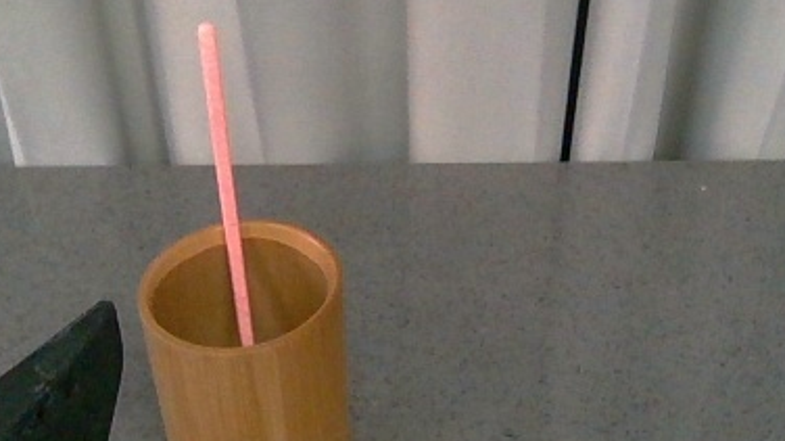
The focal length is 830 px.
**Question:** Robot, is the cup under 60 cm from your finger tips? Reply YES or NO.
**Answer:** YES

